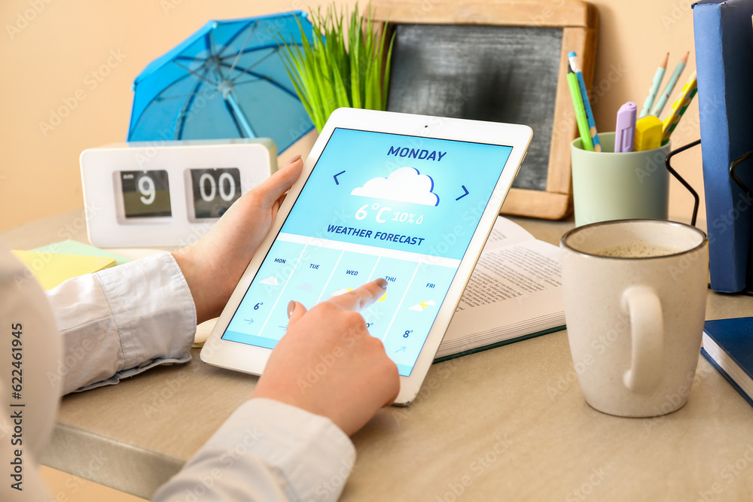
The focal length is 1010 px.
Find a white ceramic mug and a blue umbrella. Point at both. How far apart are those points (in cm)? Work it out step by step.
White ceramic mug: at (635, 313), depth ≈ 59.9 cm
Blue umbrella: at (223, 85), depth ≈ 112.7 cm
Difference in the image plane ≈ 39.3 cm
Depth difference = 112.7 - 59.9 = 52.8 cm
Distance = √(difference in the image plane² + depth difference²) = √(39.3² + 52.8²) = 65.8 cm
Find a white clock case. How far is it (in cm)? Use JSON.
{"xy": [179, 186], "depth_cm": 99.3}
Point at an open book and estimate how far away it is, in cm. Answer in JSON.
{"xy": [507, 294], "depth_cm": 77.6}
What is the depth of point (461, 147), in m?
0.76
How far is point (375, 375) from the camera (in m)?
0.65
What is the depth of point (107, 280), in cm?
73.4
